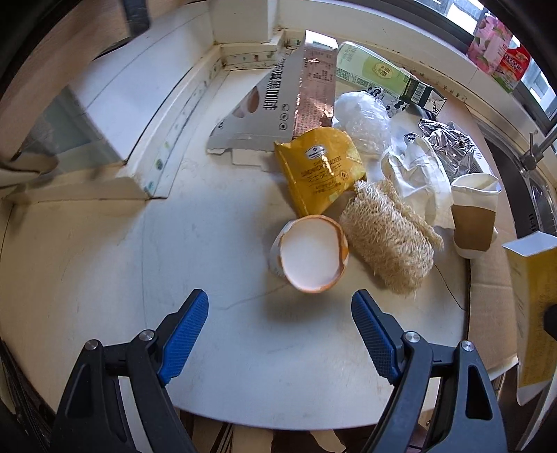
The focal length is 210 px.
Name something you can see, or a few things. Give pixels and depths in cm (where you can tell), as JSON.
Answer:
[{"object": "paper cup", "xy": [310, 254], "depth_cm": 14.1}, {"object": "flattened grey carton", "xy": [275, 105], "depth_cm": 16.7}, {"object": "foil wrapper", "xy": [449, 143], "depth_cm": 15.7}, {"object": "loofah", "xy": [390, 240], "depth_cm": 12.7}, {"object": "yellow snack bag", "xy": [320, 171], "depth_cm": 14.3}, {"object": "clear plastic bag", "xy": [362, 118]}]

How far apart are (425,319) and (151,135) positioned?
0.998 ft

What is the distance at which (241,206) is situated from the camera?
0.588ft

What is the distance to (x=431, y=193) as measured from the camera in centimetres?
13.4

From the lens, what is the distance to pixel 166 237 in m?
0.169

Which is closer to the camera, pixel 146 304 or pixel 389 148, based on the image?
pixel 146 304

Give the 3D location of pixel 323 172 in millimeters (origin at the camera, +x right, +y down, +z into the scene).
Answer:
(33, -44, 143)

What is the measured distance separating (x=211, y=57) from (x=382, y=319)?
1.180ft

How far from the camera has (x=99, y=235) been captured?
0.552 feet

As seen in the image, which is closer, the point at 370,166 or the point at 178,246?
the point at 178,246

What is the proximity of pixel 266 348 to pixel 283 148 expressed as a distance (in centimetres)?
14.6

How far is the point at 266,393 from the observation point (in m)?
0.131

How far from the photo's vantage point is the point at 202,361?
0.137 m

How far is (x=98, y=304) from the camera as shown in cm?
14.6

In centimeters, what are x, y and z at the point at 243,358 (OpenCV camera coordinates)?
(-2.5, 9.1, 14.0)

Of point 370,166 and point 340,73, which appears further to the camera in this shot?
point 340,73

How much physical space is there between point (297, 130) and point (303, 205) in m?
0.071

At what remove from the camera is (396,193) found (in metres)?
0.147
